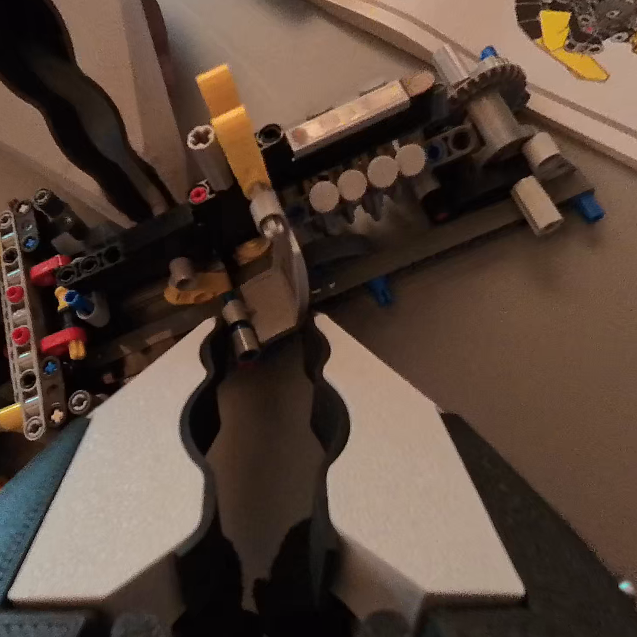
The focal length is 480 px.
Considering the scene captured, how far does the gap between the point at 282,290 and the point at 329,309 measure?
0.065 ft

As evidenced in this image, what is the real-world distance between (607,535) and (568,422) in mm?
30

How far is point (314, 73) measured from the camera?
19.9cm

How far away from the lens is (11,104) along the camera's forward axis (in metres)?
0.140

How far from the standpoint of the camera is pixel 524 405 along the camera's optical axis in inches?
5.52

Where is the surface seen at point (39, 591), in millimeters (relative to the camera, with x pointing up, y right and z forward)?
(-37, -37, 56)

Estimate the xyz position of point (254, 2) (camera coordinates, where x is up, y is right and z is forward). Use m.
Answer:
(0.133, -0.030, 0.219)

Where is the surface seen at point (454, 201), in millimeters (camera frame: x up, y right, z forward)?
(33, 39, 152)

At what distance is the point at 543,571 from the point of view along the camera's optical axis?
66mm

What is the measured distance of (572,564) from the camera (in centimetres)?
6.8

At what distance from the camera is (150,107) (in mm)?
143

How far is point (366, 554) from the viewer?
66 mm

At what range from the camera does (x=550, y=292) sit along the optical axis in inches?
5.96

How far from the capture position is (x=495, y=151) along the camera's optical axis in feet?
0.478
